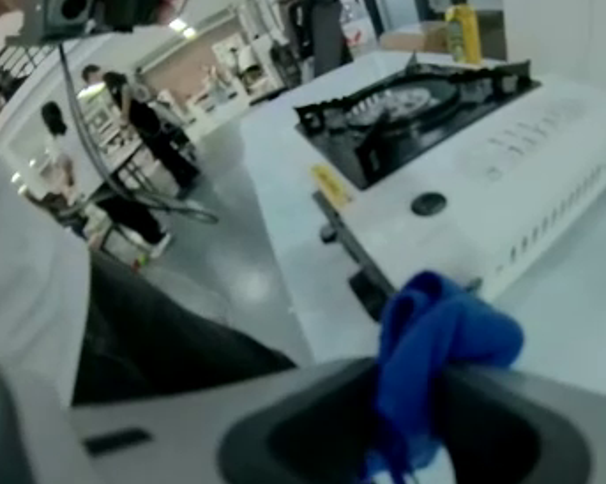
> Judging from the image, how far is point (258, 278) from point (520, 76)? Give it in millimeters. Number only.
1502
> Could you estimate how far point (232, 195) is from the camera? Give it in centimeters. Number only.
249.3
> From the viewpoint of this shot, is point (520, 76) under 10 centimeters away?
nope
